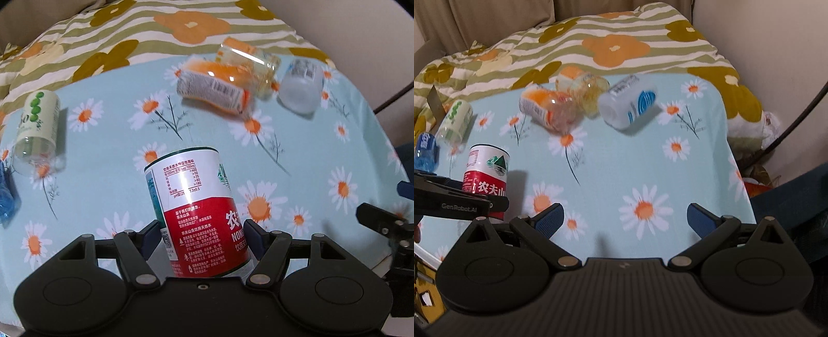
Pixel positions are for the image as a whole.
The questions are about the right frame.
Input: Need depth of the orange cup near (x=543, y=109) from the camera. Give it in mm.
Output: 250
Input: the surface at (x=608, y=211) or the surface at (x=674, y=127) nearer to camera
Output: surface at (x=608, y=211)
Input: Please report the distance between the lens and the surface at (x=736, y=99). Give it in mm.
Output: 400
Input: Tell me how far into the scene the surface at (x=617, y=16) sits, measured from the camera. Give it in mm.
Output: 958
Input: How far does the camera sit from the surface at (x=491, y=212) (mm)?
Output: 148
